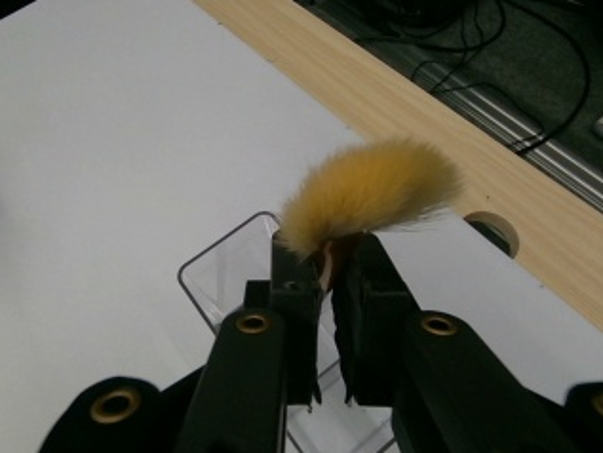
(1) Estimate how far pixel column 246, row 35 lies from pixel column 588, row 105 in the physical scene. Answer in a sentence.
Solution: It's about 1.17 meters.
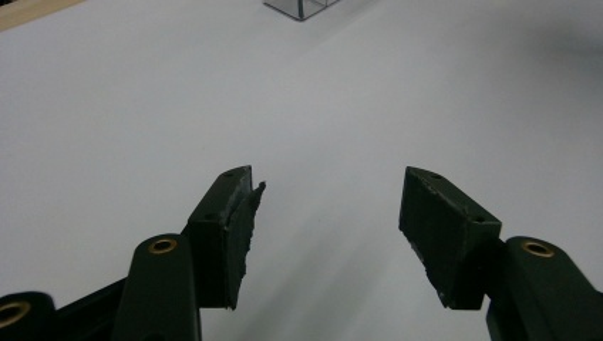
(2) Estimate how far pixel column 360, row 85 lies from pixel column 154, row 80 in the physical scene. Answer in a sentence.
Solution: It's about 0.17 meters.
